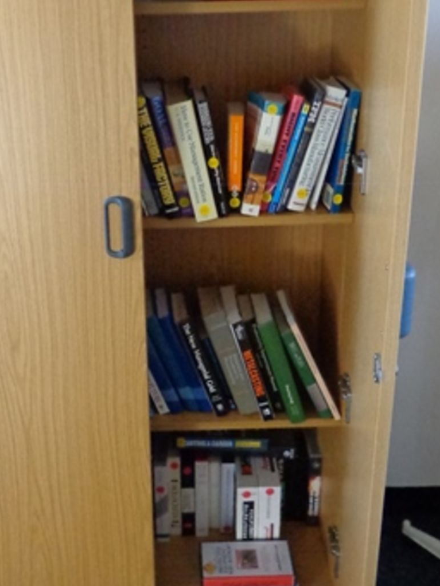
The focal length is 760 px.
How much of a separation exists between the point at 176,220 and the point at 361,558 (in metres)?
0.73

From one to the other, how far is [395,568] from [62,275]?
50.9 inches

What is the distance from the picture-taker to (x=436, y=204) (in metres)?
1.91

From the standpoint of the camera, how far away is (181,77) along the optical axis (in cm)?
169

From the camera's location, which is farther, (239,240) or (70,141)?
(239,240)

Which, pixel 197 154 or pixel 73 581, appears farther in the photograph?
pixel 73 581

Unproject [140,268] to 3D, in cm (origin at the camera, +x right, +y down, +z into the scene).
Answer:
(-15, -5, 146)

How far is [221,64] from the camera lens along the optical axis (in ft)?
5.53

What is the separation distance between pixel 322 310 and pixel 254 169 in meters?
0.51

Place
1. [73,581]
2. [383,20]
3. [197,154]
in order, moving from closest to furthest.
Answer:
[383,20] < [197,154] < [73,581]

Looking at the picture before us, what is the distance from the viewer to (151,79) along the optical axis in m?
1.69

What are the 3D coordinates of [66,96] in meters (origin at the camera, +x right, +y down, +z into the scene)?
(-0.27, -0.35, 1.32)

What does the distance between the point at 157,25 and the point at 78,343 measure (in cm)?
71

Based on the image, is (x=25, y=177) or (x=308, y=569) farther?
(x=308, y=569)

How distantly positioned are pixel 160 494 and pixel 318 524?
44 centimetres

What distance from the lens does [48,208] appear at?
4.61 ft

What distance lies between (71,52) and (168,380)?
0.77 meters

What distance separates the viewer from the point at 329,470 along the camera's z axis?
1.93m

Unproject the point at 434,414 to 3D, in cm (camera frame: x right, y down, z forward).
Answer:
(59, 33, 216)

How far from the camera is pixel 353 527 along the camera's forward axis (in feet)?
5.06

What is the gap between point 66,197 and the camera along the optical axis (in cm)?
140

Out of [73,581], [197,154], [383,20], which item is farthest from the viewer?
[73,581]

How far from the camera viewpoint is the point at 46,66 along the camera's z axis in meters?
1.30
